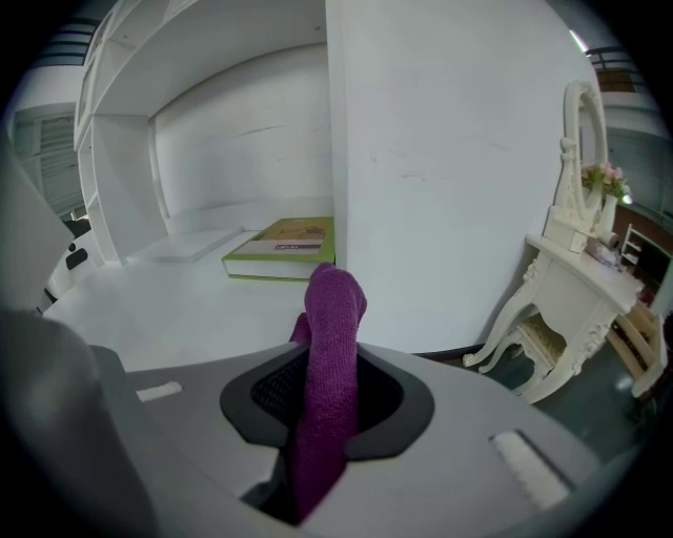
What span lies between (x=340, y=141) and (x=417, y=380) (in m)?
0.196

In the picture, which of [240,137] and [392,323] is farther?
[392,323]

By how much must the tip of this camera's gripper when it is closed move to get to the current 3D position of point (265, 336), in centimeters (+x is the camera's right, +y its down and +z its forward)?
(-5.6, 1.3, 2.4)

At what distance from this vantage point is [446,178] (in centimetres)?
34.8

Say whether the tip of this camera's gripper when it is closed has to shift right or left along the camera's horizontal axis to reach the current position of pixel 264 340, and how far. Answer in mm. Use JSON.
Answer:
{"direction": "left", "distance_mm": 55}

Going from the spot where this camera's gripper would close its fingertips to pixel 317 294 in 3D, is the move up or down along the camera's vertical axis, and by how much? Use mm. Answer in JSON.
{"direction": "up", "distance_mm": 34}

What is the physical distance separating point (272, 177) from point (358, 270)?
371 millimetres

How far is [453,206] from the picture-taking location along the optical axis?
0.381 m

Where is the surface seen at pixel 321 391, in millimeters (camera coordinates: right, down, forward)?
(-6, 62, 66)

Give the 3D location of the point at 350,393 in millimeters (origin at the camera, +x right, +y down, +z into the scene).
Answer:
(8, 64, 66)

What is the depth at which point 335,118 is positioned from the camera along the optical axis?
0.415ft

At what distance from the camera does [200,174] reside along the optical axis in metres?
0.375

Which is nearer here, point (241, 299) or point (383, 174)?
point (241, 299)

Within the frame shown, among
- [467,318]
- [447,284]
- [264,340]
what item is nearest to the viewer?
[264,340]

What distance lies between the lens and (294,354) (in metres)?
0.081

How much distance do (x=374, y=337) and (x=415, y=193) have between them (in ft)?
1.954

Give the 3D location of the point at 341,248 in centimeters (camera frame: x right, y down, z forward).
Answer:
(0.8, -1.9, 19.5)

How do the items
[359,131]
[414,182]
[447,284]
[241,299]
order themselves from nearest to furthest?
[241,299] < [359,131] < [414,182] < [447,284]

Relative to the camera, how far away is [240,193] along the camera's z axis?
0.403 m

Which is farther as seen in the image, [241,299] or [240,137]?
[240,137]

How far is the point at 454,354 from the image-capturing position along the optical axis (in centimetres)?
71.3

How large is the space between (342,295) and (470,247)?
56.4 centimetres

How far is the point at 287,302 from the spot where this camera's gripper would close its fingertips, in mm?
79

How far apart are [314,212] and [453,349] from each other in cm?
97.5

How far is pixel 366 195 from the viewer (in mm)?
397

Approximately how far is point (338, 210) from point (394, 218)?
301 mm

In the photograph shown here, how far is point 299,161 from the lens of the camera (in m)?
0.357
